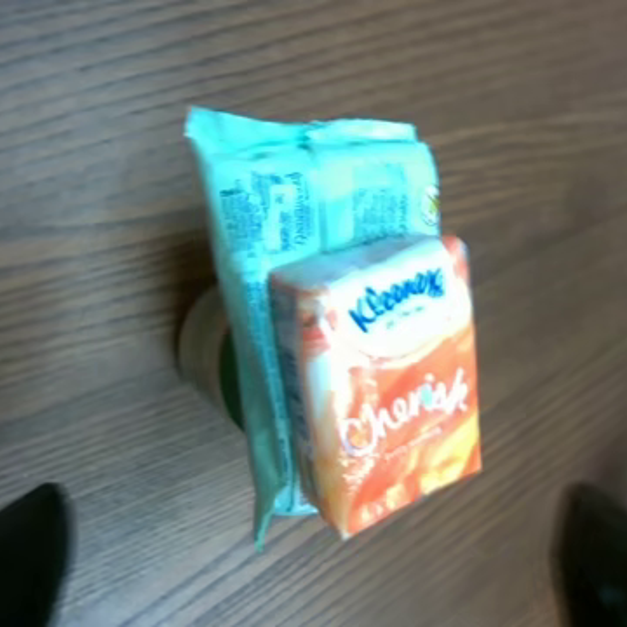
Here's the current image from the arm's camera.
Question: the orange box at (370, 302) how wide
[1] 0.036 m
[2] 0.056 m
[3] 0.087 m
[4] 0.023 m
Answer: 2

Question: Estimate how far the orange box at (370, 302) lies from the pale green packet at (321, 185) in the physical scene.
[1] 0.038 m
[2] 0.054 m
Answer: 1

Question: For this image, determine the depth of the orange box at (370, 302).
[1] 0.233 m
[2] 0.144 m
Answer: 2

Question: please estimate depth for the pale green packet at (321, 185)
[1] 0.159 m
[2] 0.376 m
[3] 0.245 m
Answer: 1

